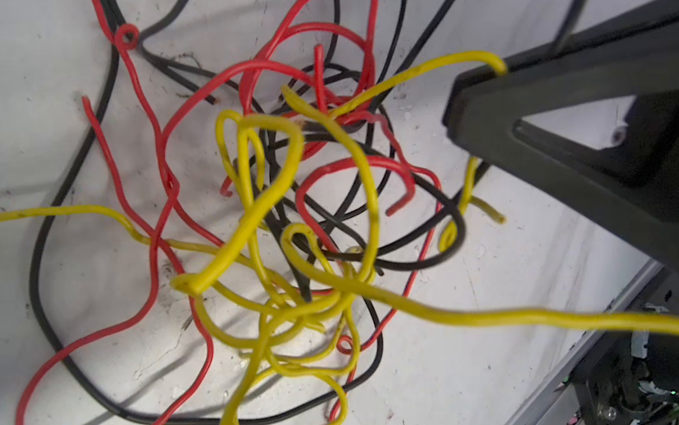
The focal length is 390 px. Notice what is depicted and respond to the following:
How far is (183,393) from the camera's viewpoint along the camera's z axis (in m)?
0.16

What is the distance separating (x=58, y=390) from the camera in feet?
0.43

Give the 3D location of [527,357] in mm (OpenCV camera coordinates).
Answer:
(131, 98, 309)

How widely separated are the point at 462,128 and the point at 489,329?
0.20m

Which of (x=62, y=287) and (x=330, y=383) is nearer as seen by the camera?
(x=62, y=287)

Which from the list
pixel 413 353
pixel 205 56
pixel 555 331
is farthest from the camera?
pixel 555 331

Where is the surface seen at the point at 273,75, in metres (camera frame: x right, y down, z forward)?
(-0.035, -0.065, 0.200)

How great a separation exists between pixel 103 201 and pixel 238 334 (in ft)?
0.27

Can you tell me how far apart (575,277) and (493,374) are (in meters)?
0.12

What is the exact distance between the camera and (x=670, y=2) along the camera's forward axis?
0.12 meters

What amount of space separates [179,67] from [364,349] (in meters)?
0.17

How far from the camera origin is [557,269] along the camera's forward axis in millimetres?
340

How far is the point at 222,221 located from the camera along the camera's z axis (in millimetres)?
178

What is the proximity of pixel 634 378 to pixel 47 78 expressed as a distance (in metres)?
0.46

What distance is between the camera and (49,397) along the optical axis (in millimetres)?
129

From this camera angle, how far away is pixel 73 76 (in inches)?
5.69

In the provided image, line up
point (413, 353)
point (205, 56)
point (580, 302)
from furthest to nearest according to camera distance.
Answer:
point (580, 302)
point (413, 353)
point (205, 56)

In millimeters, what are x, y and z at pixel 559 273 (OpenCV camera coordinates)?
(165, 46, 341)

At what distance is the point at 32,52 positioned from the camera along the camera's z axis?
0.14 m

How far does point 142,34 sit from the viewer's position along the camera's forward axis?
16.2 cm

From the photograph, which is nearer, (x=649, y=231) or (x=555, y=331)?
(x=649, y=231)

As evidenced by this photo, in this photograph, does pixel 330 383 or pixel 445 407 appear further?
pixel 445 407

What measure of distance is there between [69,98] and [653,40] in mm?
184
